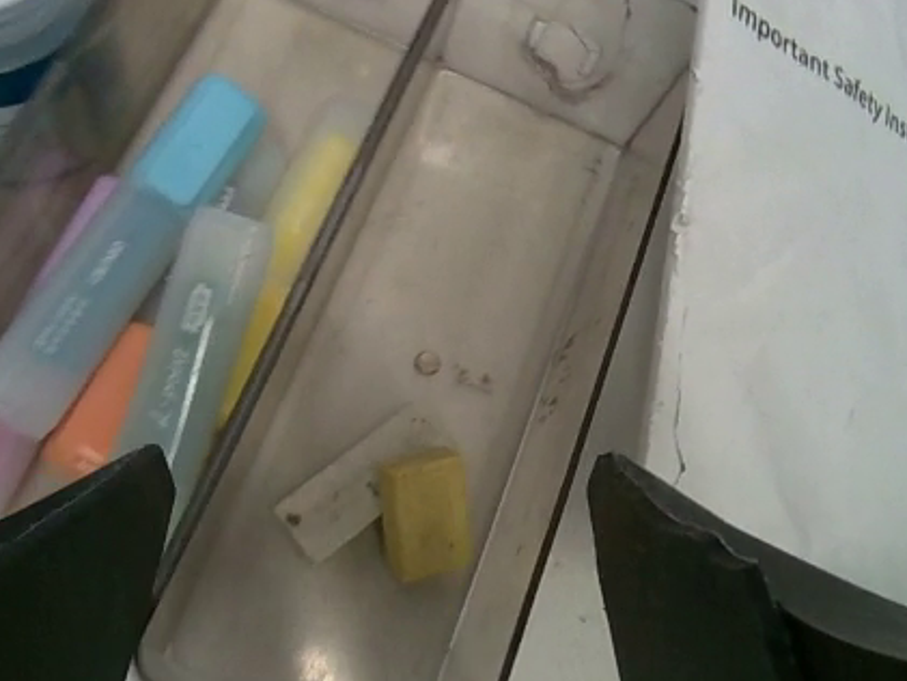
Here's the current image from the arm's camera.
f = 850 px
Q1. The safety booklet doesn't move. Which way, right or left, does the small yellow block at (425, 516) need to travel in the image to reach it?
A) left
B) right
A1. B)

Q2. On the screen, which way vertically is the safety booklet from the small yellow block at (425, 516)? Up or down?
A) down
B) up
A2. B)

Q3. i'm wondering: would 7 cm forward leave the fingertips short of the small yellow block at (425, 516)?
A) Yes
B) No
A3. B)

